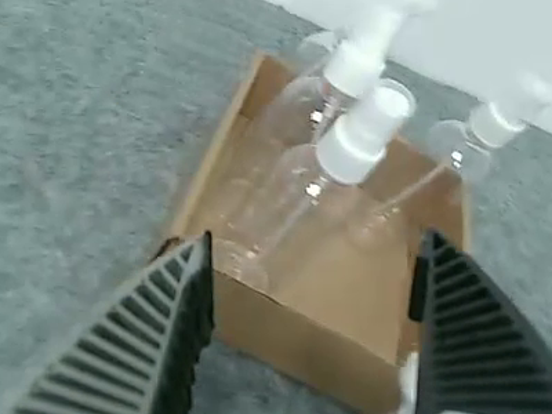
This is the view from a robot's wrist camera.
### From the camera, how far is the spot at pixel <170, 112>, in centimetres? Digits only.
37.3

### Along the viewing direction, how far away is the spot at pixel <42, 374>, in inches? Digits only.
3.6

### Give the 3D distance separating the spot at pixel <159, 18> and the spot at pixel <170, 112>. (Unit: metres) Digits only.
0.083

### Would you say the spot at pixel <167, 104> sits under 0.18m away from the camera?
no

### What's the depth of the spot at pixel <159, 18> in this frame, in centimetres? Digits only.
41.6

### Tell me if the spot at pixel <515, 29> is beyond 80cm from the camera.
no

